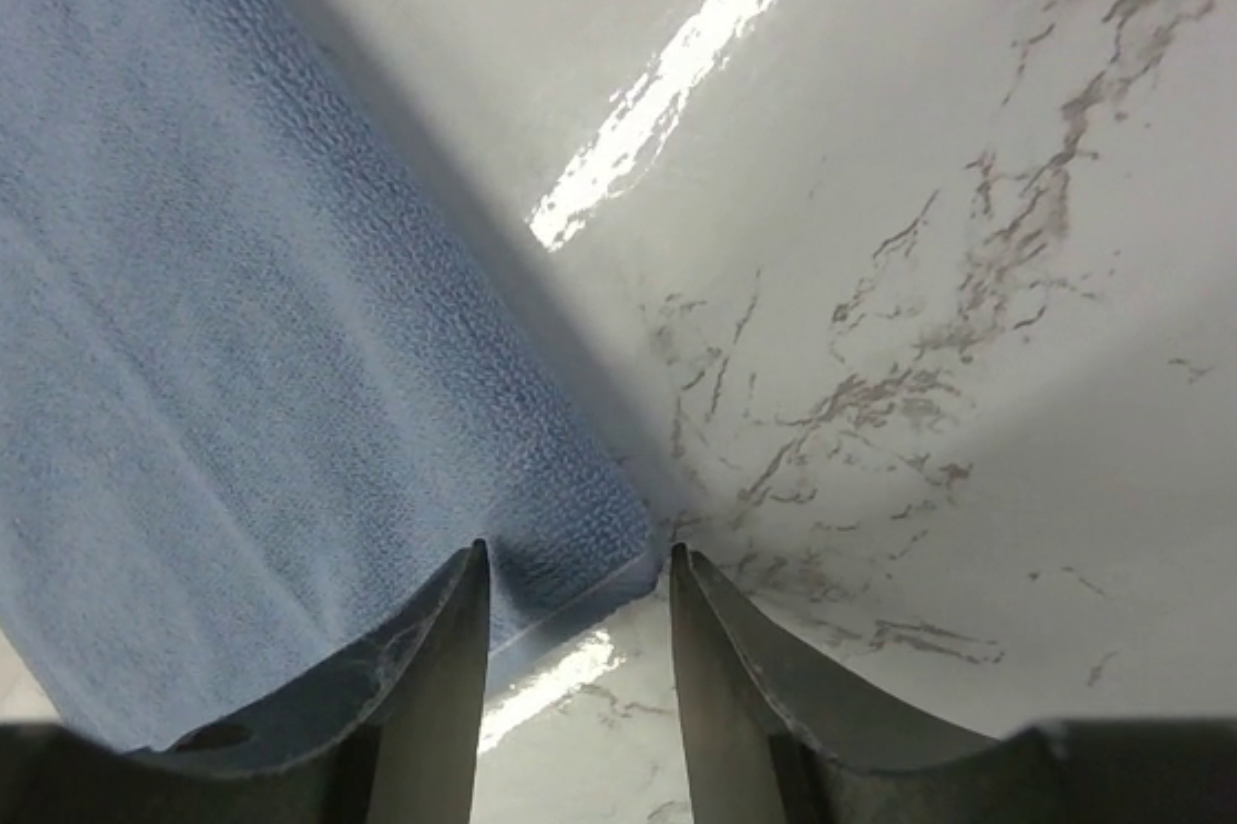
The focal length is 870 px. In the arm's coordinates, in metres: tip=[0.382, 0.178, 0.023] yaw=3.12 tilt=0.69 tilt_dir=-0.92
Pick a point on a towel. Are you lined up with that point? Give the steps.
Towel: pixel (209, 388)
Where the gripper would land if lowered vertically: (580, 575)
Gap right in the picture ≈ -0.093 m
Gap up in the picture ≈ 0.021 m
Picture right, in the arm's axes = (cos(yaw), sin(yaw)) = (cos(3.12), sin(3.12)) = (-1.000, 0.022)
Picture up, in the arm's axes = (-sin(yaw), cos(yaw)) = (-0.022, -1.000)
Move = gap right × picture right + gap up × picture up = -0.093 × (-1.000, 0.022) + 0.021 × (-0.022, -1.000) = (0.093, -0.023) m
Goal = tip + move = (0.382, 0.178) + (0.093, -0.023) = (0.475, 0.155) m
Length of the move = √(0.093² + (-0.023)²) = 0.096 m
Lined up (within 0.02 m)? 0.096 ≥ 0.02, so no
